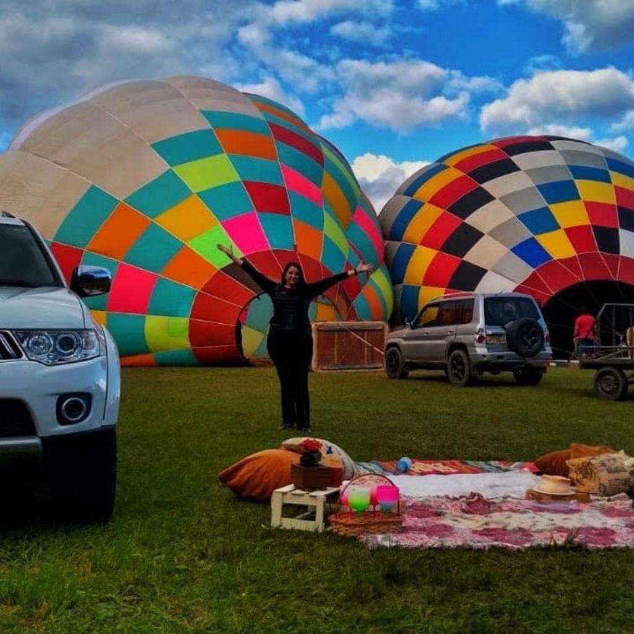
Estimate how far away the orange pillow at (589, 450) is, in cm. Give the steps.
Edge pixels: (569, 450), (614, 450)
Actual size ≈ 30.3 cm
Size in the image = 614 − 569 = 45 px
Focal length ≈ 840 px
Distance = focal length × actual size ÷ size in the image = 840 × 30.3 ÷ 45 = 565.6 cm
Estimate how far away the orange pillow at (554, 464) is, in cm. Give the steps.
Edge pixels: (534, 463), (567, 463)
Actual size ≈ 23.9 cm
Size in the image = 567 − 534 = 33 px
Distance = focal length × actual size ÷ size in the image = 840 × 23.9 ÷ 33 = 608.4 cm
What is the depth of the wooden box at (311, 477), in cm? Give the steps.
Edge pixels: (291, 476), (332, 479)
Actual size ≈ 23.5 cm
Size in the image = √((332 − 291)² + (479 − 476)²) = 41 px
Distance = focal length × actual size ÷ size in the image = 840 × 23.5 ÷ 41 = 481.5 cm
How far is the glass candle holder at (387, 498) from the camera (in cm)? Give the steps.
Edge pixels: (387, 484), (387, 512)
Actual size ≈ 14.9 cm
Size in the image = 512 − 484 = 28 px
Distance = focal length × actual size ÷ size in the image = 840 × 14.9 ÷ 28 = 447.0 cm
